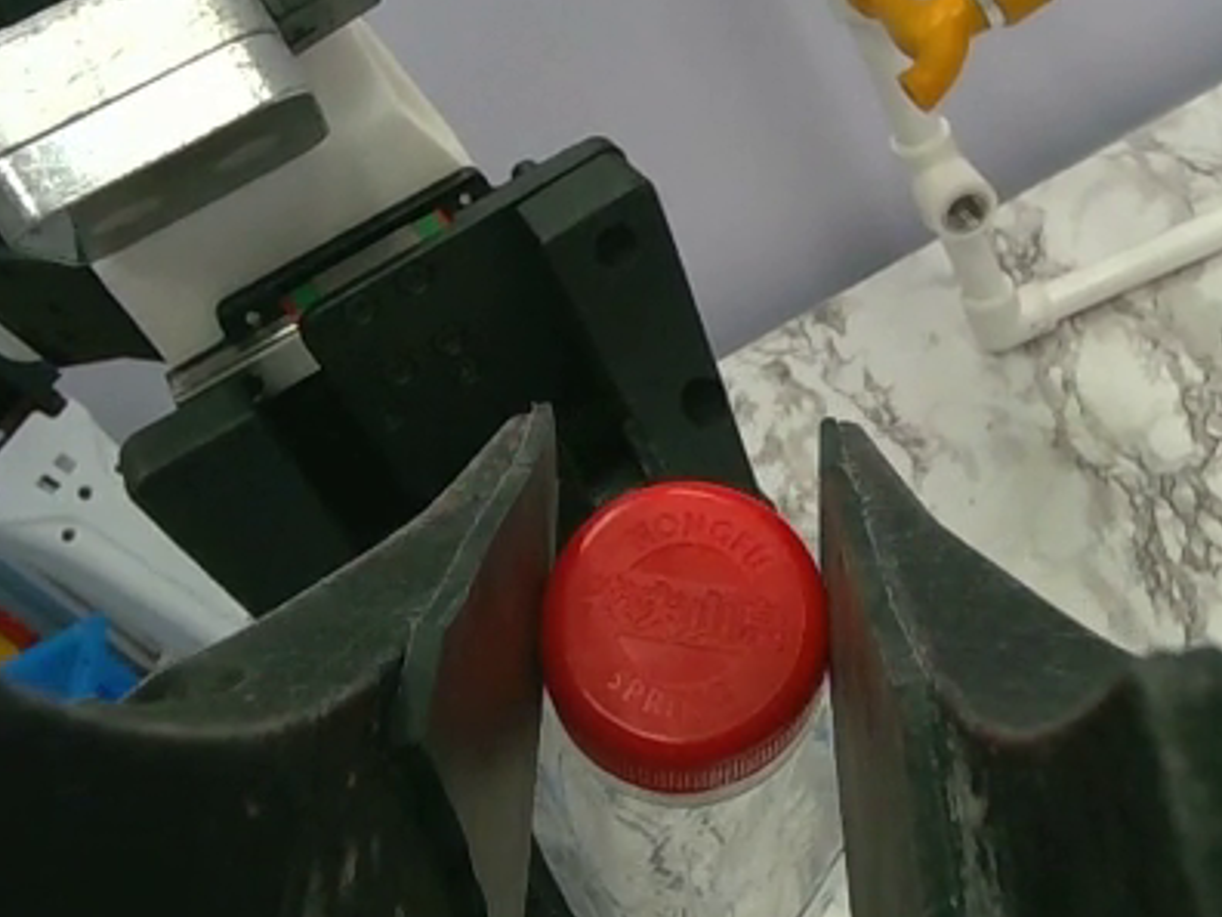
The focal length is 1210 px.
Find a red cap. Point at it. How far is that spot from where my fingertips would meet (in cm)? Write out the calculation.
Where the fingertips would meet: at (702, 445), depth: about 14.9 cm
Red cap: at (683, 615), depth: about 12.0 cm
Ahead = object depth - fingertip depth = 12.0 - 14.9 = -2.9 cm
Right of the fingertips: about -0.1 cm
Down from the fingertips: about 1.3 cm
Straight-line distance = sqrt(ahead^2 + right^2 + down^2) = sqrt((-2.9)^2 + (-0.1)^2 + 1.3^2) = 3.2 cm
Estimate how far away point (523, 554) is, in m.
0.117
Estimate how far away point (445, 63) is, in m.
0.729
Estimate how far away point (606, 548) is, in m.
0.125
